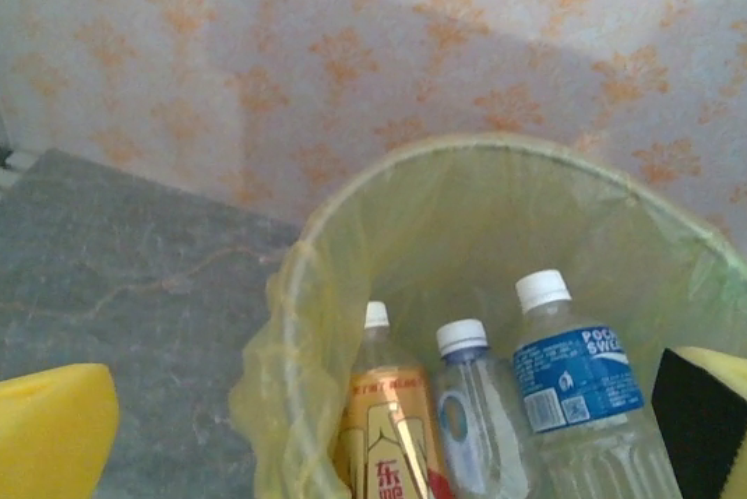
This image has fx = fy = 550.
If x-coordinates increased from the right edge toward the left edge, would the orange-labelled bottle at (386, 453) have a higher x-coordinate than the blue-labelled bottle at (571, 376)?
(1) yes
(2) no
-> 1
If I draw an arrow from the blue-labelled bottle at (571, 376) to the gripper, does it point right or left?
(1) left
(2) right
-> 1
